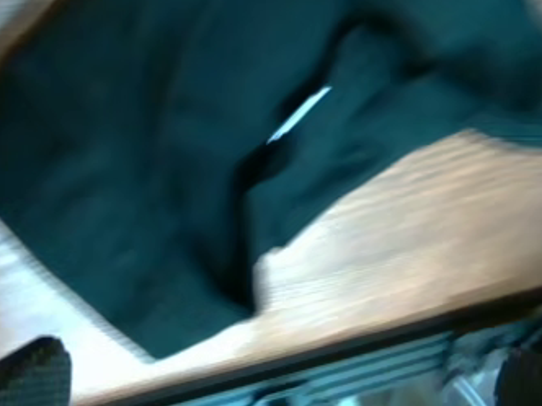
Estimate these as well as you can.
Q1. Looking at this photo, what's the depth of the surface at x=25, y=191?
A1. 23.8 cm

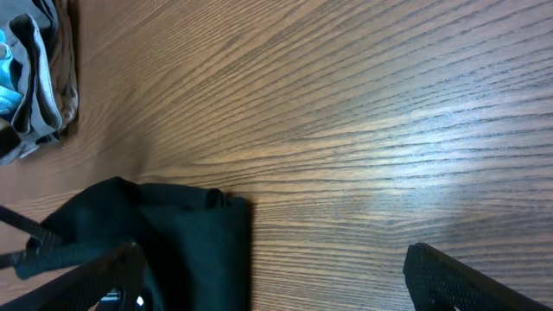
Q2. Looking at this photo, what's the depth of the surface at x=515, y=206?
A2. 16.1 cm

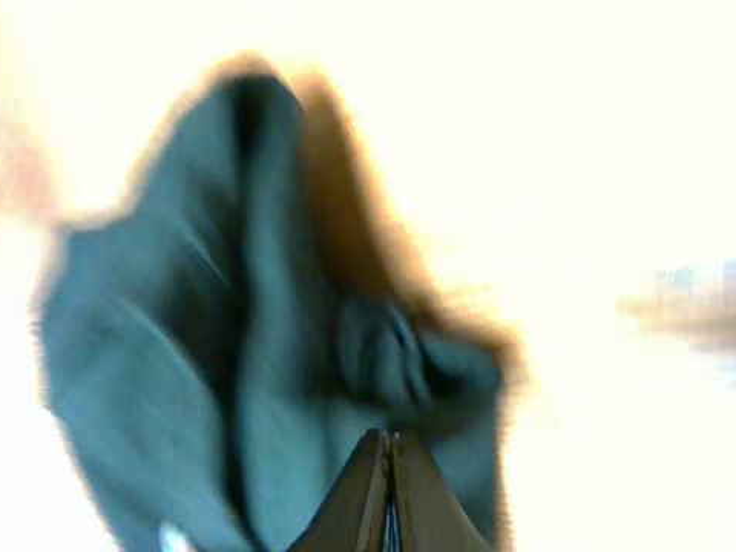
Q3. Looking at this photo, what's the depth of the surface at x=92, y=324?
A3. 14.8 cm

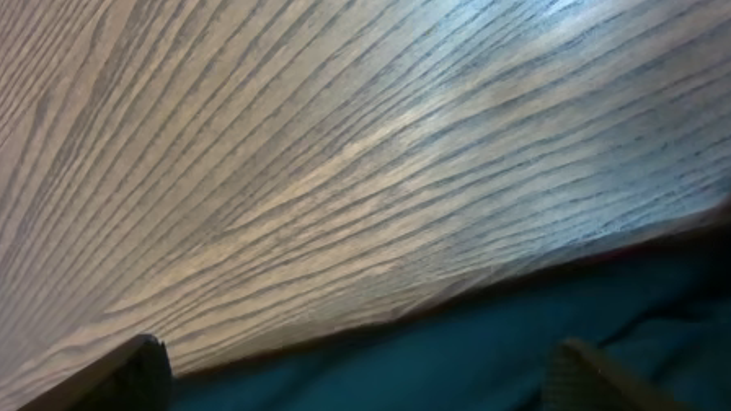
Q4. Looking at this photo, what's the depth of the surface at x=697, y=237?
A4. 17.9 cm

